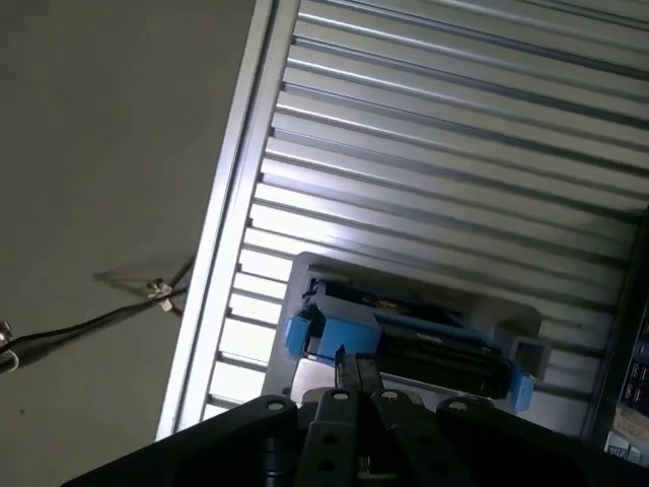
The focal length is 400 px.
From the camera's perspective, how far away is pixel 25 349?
440 mm

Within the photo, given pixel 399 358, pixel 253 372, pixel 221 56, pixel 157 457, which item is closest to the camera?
pixel 157 457

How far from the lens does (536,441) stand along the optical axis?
8.8cm

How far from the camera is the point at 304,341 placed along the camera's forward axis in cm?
18.2

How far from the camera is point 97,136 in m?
1.12

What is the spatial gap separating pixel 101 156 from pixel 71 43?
0.33 meters

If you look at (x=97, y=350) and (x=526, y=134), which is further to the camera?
(x=97, y=350)

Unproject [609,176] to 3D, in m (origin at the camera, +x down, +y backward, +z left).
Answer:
(-0.059, -0.334, -0.241)

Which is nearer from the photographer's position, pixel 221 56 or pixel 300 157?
pixel 300 157

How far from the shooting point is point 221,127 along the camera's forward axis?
43.91 inches

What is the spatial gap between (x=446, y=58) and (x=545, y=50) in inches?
3.27

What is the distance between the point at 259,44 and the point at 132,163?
3.060ft

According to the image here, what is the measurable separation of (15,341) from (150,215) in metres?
0.73

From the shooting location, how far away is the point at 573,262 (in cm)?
33.7

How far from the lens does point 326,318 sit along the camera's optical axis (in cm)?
18.5

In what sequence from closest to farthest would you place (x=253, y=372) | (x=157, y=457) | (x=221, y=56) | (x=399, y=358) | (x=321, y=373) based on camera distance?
(x=157, y=457) < (x=399, y=358) < (x=321, y=373) < (x=253, y=372) < (x=221, y=56)

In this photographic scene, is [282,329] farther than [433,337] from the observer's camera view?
Yes

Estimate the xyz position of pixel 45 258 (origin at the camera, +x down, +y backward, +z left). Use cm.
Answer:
(3.6, -112.8, 80.7)

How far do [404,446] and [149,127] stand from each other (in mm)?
1221

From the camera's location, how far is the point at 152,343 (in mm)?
1143

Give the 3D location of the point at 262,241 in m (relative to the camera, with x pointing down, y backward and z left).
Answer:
(-0.003, -0.342, 0.055)

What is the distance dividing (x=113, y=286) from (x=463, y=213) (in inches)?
42.92

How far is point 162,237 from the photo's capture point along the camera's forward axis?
112.6 centimetres
